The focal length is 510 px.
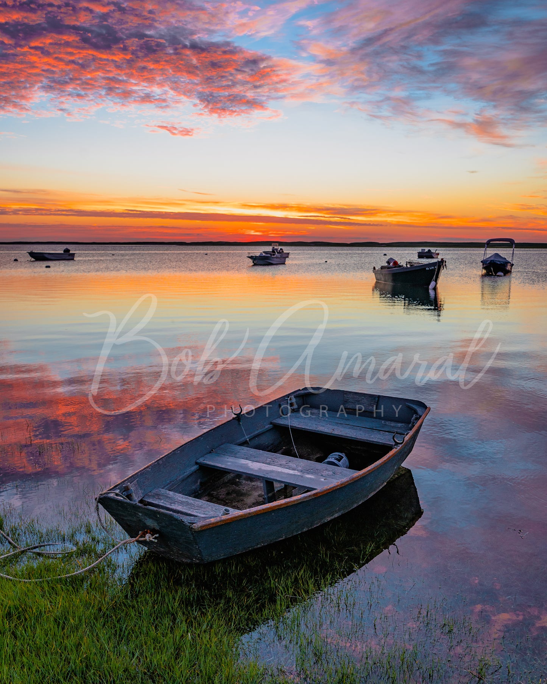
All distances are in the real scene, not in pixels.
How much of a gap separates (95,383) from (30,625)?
9.21 metres

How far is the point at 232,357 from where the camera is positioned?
1628cm

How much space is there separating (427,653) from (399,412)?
15.0 feet

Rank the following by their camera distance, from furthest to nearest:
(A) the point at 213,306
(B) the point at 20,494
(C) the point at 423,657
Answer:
1. (A) the point at 213,306
2. (B) the point at 20,494
3. (C) the point at 423,657

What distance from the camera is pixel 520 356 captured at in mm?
16734

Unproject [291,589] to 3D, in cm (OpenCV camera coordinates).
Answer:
(19, 259, 529)

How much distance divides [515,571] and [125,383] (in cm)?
1009

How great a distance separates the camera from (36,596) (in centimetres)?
474

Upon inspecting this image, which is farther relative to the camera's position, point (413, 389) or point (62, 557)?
point (413, 389)

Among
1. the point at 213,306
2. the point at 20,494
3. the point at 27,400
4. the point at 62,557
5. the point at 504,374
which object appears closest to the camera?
the point at 62,557

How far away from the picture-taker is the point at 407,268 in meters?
41.6

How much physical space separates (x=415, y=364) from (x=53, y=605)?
1277cm

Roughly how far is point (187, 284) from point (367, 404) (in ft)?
128

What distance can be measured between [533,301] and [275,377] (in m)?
26.2

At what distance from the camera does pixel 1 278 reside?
50.2 metres

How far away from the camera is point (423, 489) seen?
25.4ft

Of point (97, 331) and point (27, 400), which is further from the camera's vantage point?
point (97, 331)

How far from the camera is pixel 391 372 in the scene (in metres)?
14.6

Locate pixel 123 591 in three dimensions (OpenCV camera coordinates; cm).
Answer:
(-152, 252, 512)

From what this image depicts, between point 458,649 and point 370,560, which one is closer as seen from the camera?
point 458,649

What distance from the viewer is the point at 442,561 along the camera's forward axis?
596 cm

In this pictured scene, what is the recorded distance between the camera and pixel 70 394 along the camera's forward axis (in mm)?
12055

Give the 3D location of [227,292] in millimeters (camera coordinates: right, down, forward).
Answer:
(-3592, -3872, 39312)
